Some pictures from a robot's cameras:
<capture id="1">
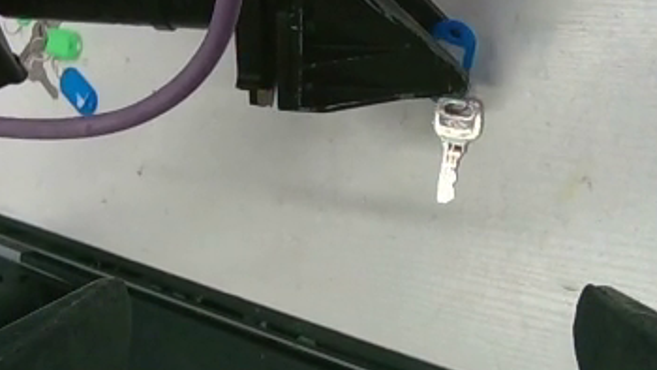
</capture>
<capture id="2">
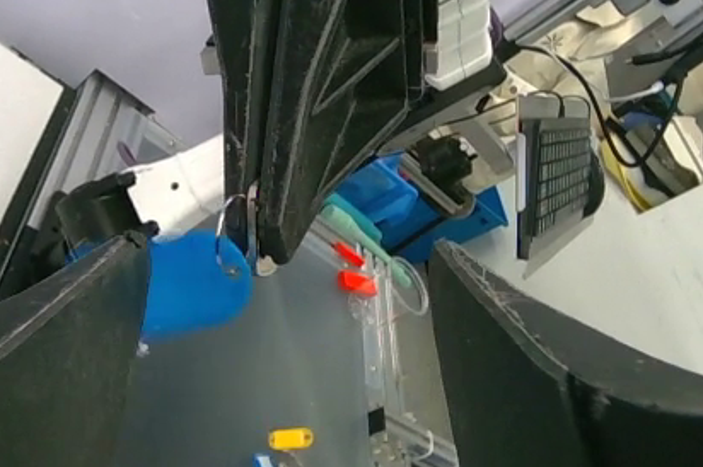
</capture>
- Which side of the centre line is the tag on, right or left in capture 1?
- Right.
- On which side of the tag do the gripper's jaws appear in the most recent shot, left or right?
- Right.
